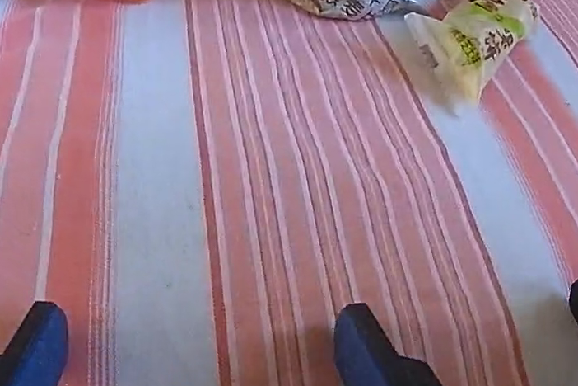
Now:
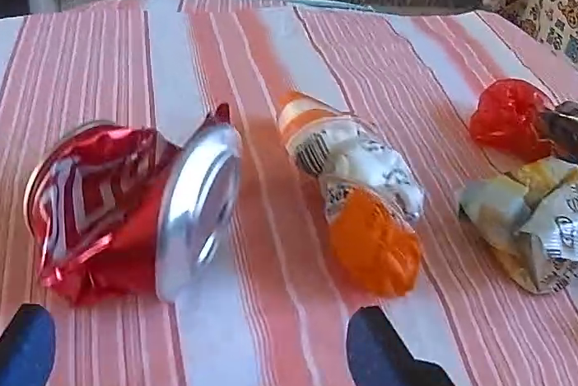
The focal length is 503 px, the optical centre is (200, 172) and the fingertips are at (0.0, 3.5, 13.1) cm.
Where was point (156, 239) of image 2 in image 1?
out of view
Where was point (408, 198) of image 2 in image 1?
out of view
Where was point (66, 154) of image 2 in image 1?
out of view
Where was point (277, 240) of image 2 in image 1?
out of view
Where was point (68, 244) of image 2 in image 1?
out of view
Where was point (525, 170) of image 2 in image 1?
out of view
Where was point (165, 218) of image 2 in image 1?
out of view
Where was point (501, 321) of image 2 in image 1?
[254, 26]
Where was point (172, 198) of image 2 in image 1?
out of view
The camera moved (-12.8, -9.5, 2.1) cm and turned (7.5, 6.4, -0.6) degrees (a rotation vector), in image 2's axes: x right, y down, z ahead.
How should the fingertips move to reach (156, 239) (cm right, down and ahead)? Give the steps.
In image 1: out of view, so can't triangulate
Depth by eye ~ 14.2 cm
Right of the camera = (x - centre x) * depth / focal length = (156 - 200) * 14.2 / 503 = -1.2 cm
Down from the camera = (y - centre y) * depth / focal length = (239 - 172) * 14.2 / 503 = 1.9 cm
From the fingertips = (right, down, depth) - fingertips = (-1.2, 1.9, 14.2) - (0.0, 3.5, 13.1) = (-1.2, -1.6, 1.1) cm
Would the fingertips close on that exact spot? no
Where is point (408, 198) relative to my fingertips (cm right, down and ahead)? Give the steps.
In image 1: out of view, so can't triangulate
Depth by eye ~ 19.2 cm
Right of the camera ~ 8.5 cm
Down from the camera ~ 1.1 cm
From the fingertips = (right, down, depth) - fingertips = (8.5, 1.1, 19.2) - (0.0, 3.5, 13.1) = (8.5, -2.4, 6.1) cm
Would the fingertips close on that exact spot? no
